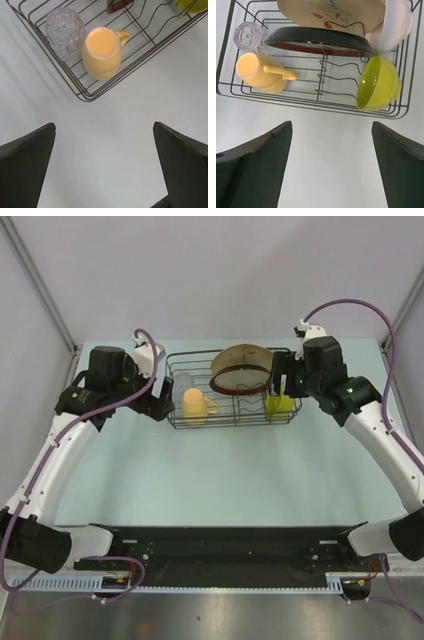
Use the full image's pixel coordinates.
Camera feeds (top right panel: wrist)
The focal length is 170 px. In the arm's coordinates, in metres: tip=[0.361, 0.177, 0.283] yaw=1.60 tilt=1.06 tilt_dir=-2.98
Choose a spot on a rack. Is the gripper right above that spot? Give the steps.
Rack: pixel (306, 105)
Spot straight below the gripper: (358, 125)
Error right in the picture: about -0.133 m
Error up in the picture: about 0.053 m
Picture right, in the arm's axes = (cos(yaw), sin(yaw)) = (cos(1.60), sin(1.60)) = (-0.029, 1.000)
Picture up, in the arm's axes = (-sin(yaw), cos(yaw)) = (-1.000, -0.029)
Move = error right * picture right + error up * picture up = -0.133 * (-0.029, 1.000) + 0.053 * (-1.000, -0.029) = (-0.049, -0.135) m
New position = tip + move = (0.361, 0.177) + (-0.049, -0.135) = (0.312, 0.042) m
Length of the move = sqrt((-0.049)^2 + (-0.135)^2) = 0.144 m
Lined up (within 0.02 m)? 0.144 >= 0.02, so no
